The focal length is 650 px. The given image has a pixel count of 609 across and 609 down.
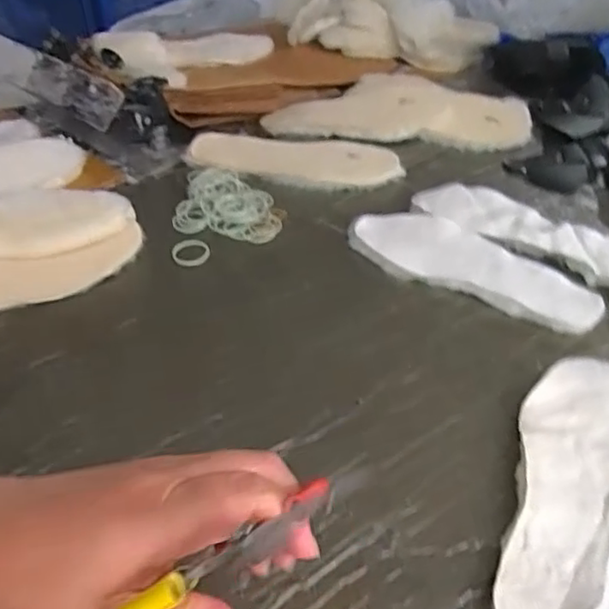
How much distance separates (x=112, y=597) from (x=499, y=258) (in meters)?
0.567

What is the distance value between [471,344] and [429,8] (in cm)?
71.6

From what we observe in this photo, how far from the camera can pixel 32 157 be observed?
81.8cm

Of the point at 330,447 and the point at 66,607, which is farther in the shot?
the point at 330,447

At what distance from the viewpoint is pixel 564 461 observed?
0.498 metres

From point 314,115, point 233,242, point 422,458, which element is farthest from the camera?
point 314,115

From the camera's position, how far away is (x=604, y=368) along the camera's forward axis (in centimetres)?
57.4

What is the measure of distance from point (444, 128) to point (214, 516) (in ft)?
2.586

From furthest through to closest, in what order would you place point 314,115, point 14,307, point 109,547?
1. point 314,115
2. point 14,307
3. point 109,547

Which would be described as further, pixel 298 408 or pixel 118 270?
pixel 118 270

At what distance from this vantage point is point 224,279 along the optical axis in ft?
2.282

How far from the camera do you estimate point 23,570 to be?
238 millimetres

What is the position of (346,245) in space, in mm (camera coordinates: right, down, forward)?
(48, -68, 738)

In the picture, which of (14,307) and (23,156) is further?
(23,156)

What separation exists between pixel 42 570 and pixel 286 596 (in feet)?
0.771

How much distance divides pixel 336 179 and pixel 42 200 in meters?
0.352

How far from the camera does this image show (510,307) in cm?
65.7

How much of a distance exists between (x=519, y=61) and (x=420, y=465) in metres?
0.859

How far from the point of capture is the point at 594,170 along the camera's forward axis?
86.8cm

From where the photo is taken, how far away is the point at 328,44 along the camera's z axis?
1.136 metres

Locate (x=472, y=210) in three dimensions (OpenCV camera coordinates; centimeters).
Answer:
(19.9, -11.2, 76.5)

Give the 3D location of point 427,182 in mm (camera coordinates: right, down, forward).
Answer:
(161, -160, 843)

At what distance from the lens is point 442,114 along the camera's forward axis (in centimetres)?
92.4
